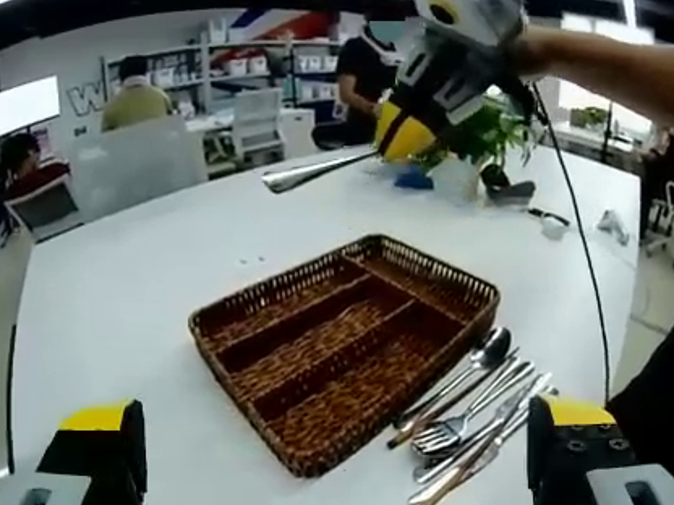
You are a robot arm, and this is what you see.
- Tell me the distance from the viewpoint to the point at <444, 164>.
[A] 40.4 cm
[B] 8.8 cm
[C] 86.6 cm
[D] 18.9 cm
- [C] 86.6 cm
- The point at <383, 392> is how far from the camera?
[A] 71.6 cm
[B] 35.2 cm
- [B] 35.2 cm
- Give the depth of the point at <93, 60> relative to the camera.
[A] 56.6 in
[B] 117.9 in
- [B] 117.9 in
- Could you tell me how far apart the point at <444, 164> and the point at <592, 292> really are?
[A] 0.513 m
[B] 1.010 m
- [A] 0.513 m
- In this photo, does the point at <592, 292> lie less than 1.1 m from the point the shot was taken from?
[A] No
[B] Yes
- [B] Yes
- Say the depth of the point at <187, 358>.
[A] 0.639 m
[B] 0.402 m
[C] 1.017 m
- [B] 0.402 m
